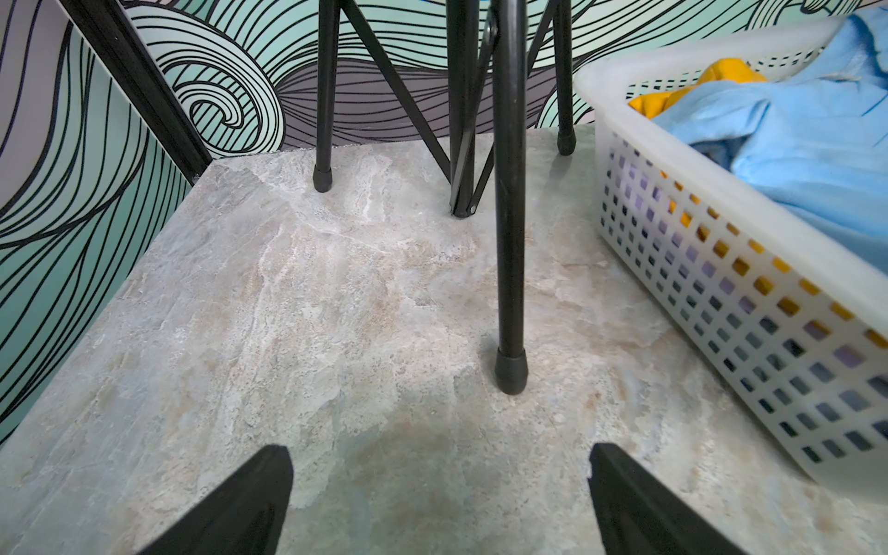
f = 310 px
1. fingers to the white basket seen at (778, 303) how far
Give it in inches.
Measured from the fingertips, the white basket is 5.7 in away.
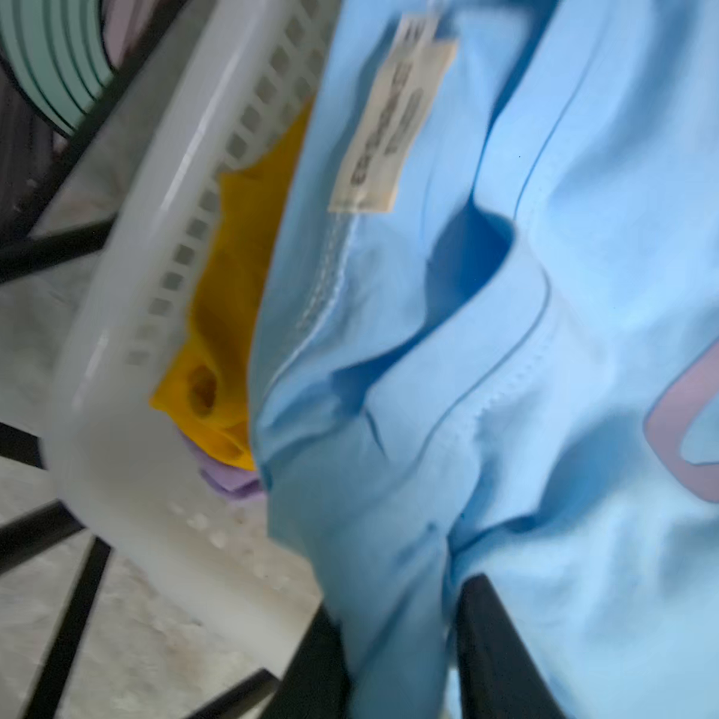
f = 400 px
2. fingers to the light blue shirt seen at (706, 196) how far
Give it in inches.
Measured from the fingertips, the light blue shirt is 5.5 in away.
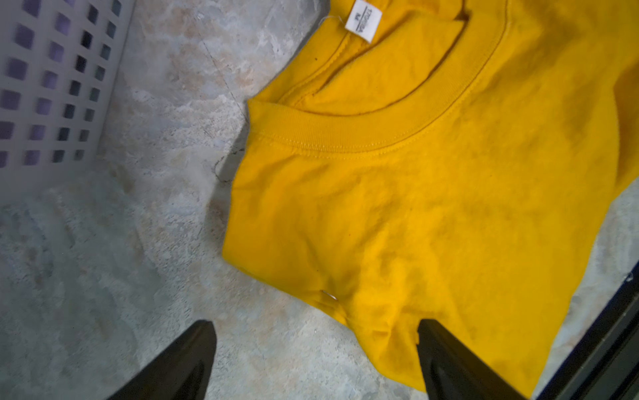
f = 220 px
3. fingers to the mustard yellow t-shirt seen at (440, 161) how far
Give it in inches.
Measured from the fingertips, the mustard yellow t-shirt is 4.5 in away.
